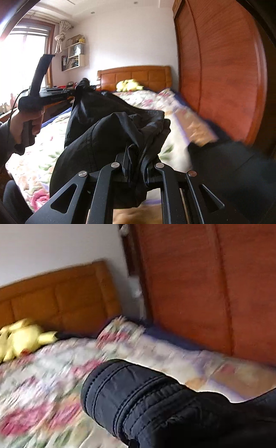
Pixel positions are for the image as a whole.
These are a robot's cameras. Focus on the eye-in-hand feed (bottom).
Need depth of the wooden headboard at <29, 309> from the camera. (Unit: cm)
Roughly 157 centimeters.
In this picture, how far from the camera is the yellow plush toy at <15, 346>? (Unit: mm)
Roughly 1367 millimeters.
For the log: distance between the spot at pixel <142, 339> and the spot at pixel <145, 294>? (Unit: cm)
Roughly 38 centimeters.
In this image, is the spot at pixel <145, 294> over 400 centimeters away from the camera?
No.
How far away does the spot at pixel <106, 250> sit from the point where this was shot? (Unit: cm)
Roughly 177 centimeters.
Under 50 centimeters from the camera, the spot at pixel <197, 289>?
No.
